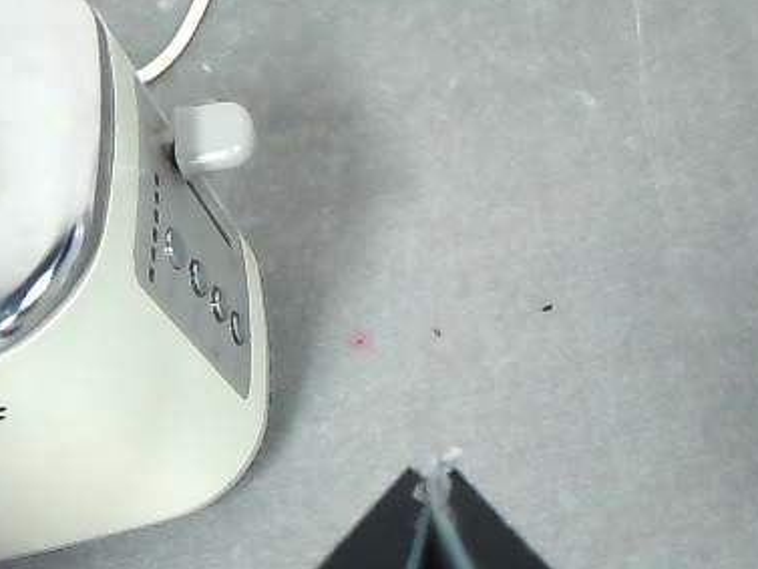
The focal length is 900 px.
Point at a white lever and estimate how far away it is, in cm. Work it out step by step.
Location: (214, 133)
Edge pixels: (175, 145), (253, 134)
Size in the image = √((253 − 175)² + (145 − 134)²) = 79 px
Physical size ≈ 2.8 cm
Depth = focal length × physical size ÷ size in the image = 900 × 2.8 ÷ 79 = 31.9 cm
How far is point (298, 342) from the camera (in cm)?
43.1
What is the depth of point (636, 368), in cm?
40.2
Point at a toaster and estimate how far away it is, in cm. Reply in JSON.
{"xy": [31, 352], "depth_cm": 25.2}
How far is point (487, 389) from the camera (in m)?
0.407
